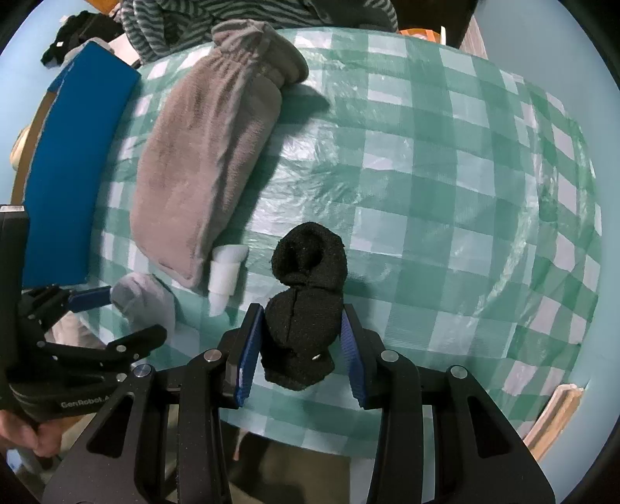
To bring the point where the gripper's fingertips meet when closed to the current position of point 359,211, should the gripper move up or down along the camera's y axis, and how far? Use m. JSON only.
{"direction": "up", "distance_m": 0.063}

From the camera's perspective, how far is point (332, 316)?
0.106 meters

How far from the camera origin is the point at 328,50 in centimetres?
16.0

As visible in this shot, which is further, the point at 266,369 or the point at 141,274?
the point at 141,274

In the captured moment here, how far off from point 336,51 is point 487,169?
162mm

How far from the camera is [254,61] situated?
12.0 cm

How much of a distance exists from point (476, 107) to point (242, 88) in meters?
0.185

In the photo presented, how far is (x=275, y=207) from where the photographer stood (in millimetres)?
167

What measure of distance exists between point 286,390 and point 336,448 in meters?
0.074

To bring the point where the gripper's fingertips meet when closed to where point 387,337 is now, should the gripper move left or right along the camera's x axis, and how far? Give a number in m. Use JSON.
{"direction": "right", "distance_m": 0.058}

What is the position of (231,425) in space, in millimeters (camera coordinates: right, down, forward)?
(-63, 161, 172)

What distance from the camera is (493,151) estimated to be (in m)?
0.130

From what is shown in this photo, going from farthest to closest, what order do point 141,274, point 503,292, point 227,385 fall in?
point 141,274, point 503,292, point 227,385

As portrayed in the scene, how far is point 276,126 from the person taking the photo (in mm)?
168

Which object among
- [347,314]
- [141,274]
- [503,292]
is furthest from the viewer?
[141,274]

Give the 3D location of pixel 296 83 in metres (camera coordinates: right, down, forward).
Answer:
(-0.003, -0.133, 0.157)

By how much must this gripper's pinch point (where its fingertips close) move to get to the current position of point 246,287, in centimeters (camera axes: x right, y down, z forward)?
(-4.1, -1.0, 4.2)

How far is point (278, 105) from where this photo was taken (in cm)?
15.0

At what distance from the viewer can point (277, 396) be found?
164mm

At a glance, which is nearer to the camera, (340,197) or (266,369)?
(266,369)

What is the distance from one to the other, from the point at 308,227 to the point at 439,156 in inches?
4.65

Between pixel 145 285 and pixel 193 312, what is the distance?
47 millimetres

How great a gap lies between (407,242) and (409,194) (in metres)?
0.032

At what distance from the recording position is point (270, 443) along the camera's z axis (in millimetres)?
163

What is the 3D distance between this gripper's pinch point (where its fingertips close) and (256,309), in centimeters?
3.1

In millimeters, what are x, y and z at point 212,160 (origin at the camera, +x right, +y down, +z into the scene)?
(-59, -60, 145)

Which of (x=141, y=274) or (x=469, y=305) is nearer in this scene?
(x=469, y=305)
